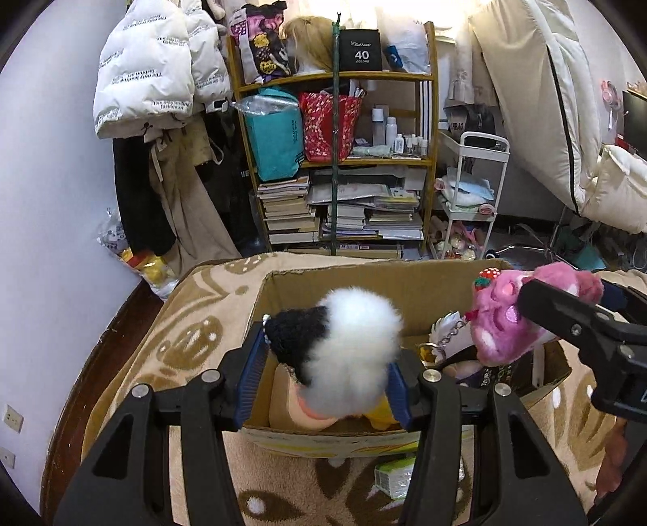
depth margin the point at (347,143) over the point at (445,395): 0.737 meters
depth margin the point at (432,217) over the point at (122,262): 0.292 meters
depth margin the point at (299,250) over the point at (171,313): 0.702 meters
